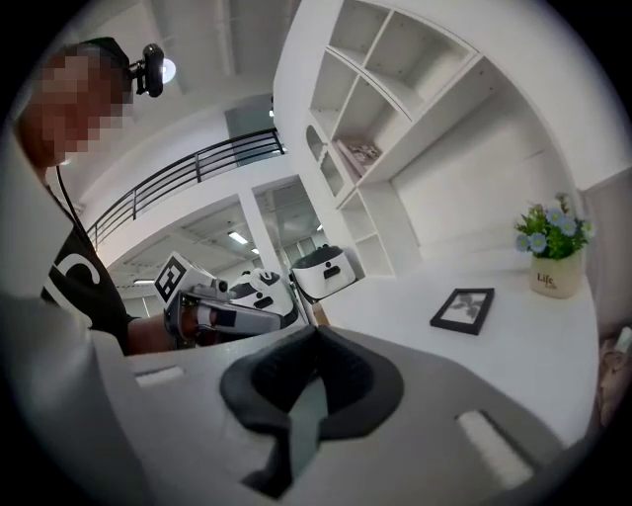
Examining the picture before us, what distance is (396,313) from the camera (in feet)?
1.365

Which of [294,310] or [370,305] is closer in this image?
[370,305]

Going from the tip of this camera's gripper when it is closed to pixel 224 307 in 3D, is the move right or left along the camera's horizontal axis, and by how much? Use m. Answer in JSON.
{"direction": "left", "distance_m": 0.097}

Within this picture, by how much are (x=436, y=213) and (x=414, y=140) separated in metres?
0.376

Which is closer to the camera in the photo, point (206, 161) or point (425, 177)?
point (425, 177)

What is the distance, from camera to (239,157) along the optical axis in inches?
91.10

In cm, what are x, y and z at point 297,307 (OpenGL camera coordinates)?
(-18.5, -54.9, -140.7)

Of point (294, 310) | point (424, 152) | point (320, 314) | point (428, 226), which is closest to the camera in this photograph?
point (424, 152)

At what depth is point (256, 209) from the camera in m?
2.010

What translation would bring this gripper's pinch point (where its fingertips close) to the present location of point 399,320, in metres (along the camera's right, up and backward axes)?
(0.246, -0.145, -0.269)

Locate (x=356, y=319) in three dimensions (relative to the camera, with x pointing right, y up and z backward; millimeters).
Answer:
(145, -243, -499)

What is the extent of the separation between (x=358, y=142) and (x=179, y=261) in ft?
3.165

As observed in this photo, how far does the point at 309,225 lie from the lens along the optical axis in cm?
440.0

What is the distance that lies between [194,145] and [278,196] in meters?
2.209

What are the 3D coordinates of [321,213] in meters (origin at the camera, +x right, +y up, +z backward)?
(0.066, 0.523, -2.007)

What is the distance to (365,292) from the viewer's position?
72.4 cm

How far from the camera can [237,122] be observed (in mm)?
2627

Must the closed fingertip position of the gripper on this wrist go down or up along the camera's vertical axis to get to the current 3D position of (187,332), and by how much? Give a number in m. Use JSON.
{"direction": "down", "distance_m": 0.051}

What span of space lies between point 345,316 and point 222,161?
10.354 ft

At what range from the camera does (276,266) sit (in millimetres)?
1939

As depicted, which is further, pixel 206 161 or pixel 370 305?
pixel 206 161

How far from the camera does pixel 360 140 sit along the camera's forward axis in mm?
744

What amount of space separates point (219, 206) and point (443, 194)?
8.633 feet

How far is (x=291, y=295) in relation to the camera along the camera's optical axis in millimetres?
1414

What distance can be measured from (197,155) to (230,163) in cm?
76.8

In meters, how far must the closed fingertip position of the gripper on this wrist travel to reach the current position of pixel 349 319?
0.484

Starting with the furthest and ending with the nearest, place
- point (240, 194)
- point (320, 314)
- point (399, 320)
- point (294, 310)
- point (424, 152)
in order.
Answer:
point (240, 194) > point (294, 310) > point (320, 314) > point (424, 152) > point (399, 320)
